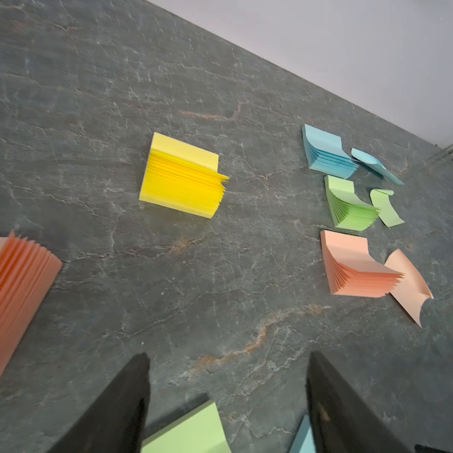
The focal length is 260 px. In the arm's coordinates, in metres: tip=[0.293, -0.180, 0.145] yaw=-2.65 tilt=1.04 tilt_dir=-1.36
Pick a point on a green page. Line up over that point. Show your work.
Green page: at (193, 435)
Where the gripper would land: (151, 371)
Gap right in the picture ≈ 0.032 m
Gap up in the picture ≈ -0.036 m
Picture right, in the arm's axes = (cos(yaw), sin(yaw)) = (cos(-2.65), sin(-2.65)) = (-0.882, -0.472)
Picture up, in the arm's axes = (-sin(yaw), cos(yaw)) = (0.472, -0.882)
Move = gap right · picture right + gap up · picture up = 0.032 · (-0.882, -0.472) + (-0.036) · (0.472, -0.882) = (-0.045, 0.017) m
Goal = tip + move = (0.293, -0.180) + (-0.045, 0.017) = (0.248, -0.163) m
Distance to move = √((-0.045)² + 0.017²) = 0.048 m
Lined up already (within 0.02 m)? 0.048 ≥ 0.02, so no
